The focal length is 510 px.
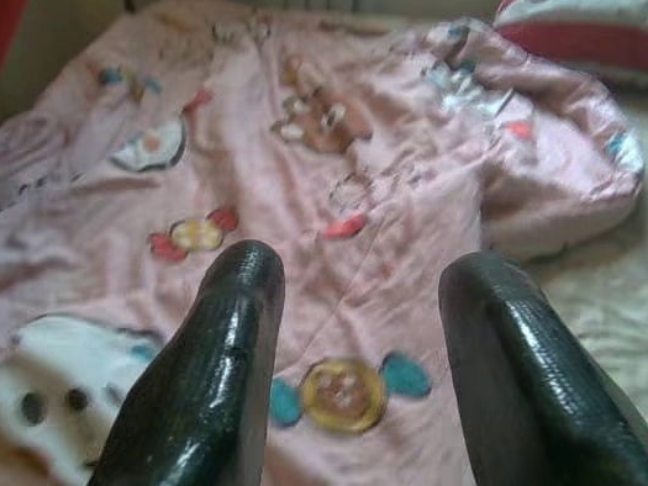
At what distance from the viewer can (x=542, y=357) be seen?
6.4cm

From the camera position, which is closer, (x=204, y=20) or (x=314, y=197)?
(x=314, y=197)

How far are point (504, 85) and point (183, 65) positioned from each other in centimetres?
63.7

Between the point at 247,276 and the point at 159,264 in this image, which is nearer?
the point at 247,276

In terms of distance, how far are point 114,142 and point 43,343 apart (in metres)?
0.457

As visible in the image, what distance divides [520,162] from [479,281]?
72.2cm

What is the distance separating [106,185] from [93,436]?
0.413 m

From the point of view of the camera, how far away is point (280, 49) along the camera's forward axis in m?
1.072

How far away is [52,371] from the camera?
0.360m

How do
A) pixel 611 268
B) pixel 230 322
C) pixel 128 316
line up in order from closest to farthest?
pixel 230 322 → pixel 128 316 → pixel 611 268

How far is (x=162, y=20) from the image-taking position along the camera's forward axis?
116.8 centimetres

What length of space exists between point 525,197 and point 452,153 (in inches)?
7.64

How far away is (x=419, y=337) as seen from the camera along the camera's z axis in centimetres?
46.2

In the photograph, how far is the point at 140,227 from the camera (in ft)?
2.077

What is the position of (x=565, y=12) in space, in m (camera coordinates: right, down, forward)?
(0.467, -0.445, 0.959)

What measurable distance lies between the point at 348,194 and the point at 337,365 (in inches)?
12.13

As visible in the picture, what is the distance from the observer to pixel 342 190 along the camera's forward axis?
0.712 m

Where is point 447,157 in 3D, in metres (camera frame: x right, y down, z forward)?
(0.192, -0.134, 0.778)

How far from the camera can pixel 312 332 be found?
48.3 centimetres

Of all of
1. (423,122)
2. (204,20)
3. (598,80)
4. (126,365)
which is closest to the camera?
(126,365)

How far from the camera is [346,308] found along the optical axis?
1.644 ft

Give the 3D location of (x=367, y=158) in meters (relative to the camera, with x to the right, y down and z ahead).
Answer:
(0.065, -0.129, 0.765)

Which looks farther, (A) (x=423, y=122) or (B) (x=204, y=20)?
(B) (x=204, y=20)
